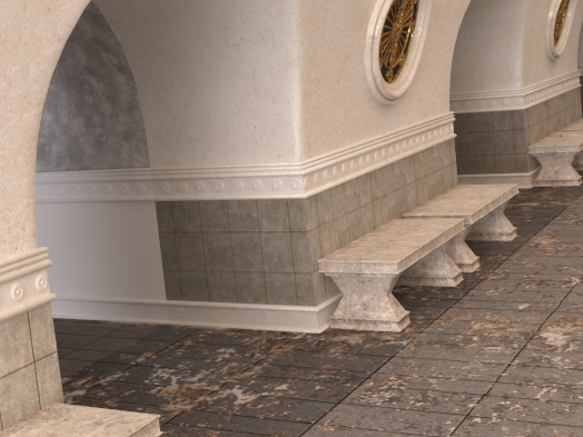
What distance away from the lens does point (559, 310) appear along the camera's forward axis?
7.08 meters

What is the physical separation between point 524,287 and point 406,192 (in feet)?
4.61

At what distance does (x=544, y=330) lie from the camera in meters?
6.66

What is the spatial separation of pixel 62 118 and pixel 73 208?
29.0 inches

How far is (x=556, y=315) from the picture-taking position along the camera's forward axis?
22.9 feet

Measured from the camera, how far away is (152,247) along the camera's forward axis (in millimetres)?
7624

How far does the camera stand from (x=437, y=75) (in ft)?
30.6

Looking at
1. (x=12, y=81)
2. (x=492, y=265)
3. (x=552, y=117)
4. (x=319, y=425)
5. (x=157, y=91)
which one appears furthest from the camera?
(x=552, y=117)

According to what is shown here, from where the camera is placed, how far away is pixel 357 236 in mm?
7720

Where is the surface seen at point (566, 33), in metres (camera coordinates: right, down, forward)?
(3.80, -2.56, 13.75)

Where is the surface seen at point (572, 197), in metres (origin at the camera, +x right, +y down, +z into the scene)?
(3.18, -0.25, 11.38)

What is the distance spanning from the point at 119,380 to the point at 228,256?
1.34 metres

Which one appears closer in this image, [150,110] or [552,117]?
[150,110]

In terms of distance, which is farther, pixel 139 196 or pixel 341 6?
pixel 139 196

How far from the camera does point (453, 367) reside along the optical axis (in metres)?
6.12

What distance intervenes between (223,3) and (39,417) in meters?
3.23

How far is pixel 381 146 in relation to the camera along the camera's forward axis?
811 centimetres

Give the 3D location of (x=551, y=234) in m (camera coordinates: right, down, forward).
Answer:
(2.47, 0.14, 9.58)

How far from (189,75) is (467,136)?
6183 millimetres

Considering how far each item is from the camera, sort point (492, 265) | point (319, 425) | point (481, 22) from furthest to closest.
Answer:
point (481, 22), point (492, 265), point (319, 425)

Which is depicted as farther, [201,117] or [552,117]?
[552,117]

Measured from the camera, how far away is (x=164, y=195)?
748 centimetres

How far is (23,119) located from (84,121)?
11.1 ft
